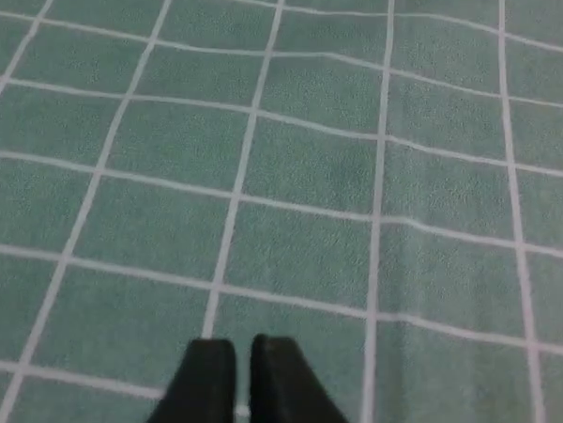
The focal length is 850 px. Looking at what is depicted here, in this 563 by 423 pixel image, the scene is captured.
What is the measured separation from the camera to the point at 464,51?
11.82 inches

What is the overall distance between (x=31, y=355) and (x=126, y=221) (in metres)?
0.05

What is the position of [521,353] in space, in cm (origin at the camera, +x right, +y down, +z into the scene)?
(5.8, 3.5, 21.6)

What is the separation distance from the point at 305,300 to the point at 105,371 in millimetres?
54

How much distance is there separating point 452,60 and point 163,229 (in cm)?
12.6

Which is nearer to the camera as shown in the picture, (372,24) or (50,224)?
(50,224)

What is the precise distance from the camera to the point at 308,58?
0.29 meters

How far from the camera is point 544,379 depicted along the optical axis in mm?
212

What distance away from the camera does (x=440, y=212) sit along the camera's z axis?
0.24 meters

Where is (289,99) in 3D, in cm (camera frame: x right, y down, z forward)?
(0.3, -3.6, 27.1)

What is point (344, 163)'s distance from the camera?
25.4 centimetres

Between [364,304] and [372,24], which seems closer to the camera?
[364,304]

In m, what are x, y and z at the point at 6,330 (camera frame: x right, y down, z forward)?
(-0.066, 0.028, 0.199)

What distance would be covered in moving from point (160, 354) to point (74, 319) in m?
0.02

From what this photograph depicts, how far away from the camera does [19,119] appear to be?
249mm

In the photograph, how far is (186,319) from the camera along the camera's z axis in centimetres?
20.9

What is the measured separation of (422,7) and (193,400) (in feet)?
0.82

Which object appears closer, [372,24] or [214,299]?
[214,299]

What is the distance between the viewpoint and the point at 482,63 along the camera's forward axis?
29.6 cm

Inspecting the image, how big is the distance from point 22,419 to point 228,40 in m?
0.15

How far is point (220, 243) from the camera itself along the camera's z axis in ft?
0.74
